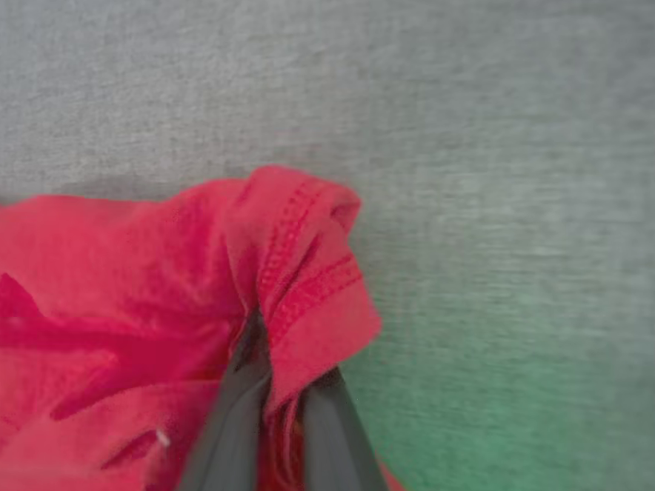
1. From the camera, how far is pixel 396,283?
9.4 centimetres
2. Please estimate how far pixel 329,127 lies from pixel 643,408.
9.6 centimetres
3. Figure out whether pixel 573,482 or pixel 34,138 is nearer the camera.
Pixel 573,482
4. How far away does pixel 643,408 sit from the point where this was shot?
8.6 centimetres
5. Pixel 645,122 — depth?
8.6 centimetres
